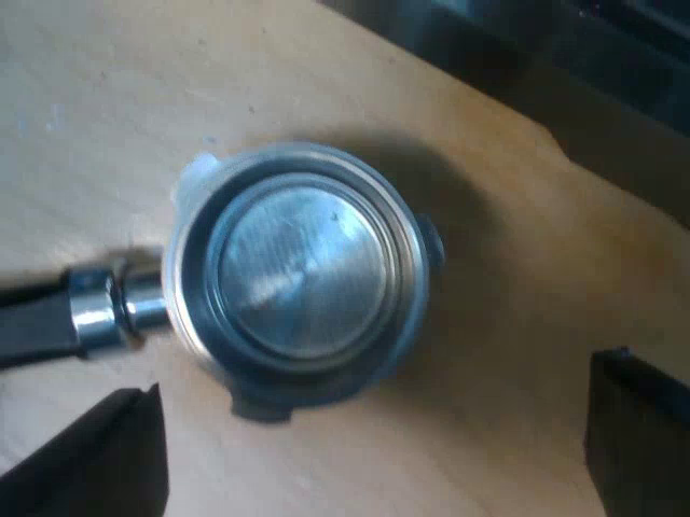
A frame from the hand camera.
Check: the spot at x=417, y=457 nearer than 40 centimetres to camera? Yep
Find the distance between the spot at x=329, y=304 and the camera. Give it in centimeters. About 16.8 centimetres
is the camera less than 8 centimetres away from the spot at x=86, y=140 Nope
